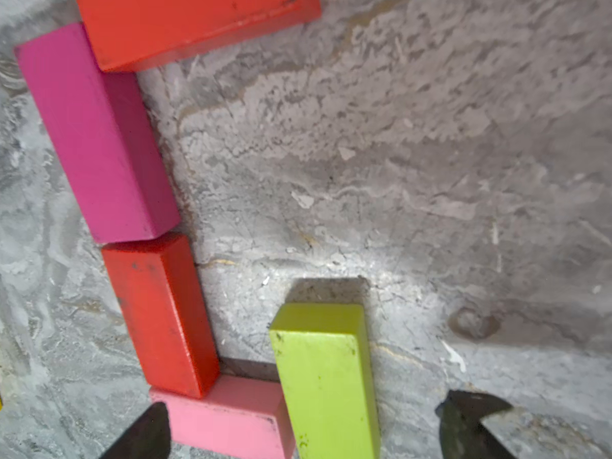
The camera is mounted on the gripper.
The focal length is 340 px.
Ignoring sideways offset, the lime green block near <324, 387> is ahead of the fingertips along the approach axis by 1.6 cm.
